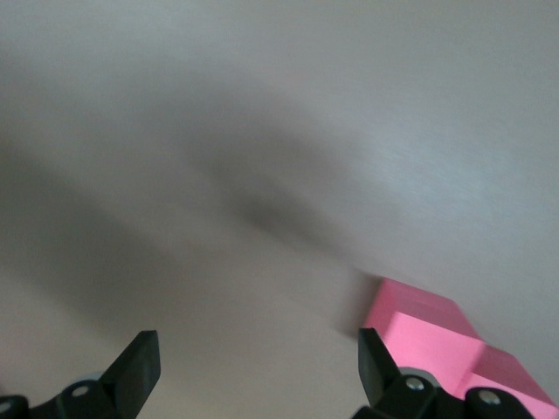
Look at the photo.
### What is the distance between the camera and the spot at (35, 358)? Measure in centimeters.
Its depth is about 35.6 cm.

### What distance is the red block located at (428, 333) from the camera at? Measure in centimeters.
I'd estimate 22.0 cm.

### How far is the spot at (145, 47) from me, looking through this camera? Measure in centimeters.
Approximately 27.8 cm.

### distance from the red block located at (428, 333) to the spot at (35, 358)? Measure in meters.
I'd say 0.391 m.

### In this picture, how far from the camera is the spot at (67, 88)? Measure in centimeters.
It's about 29.6 cm away.

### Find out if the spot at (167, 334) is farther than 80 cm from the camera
Nope.

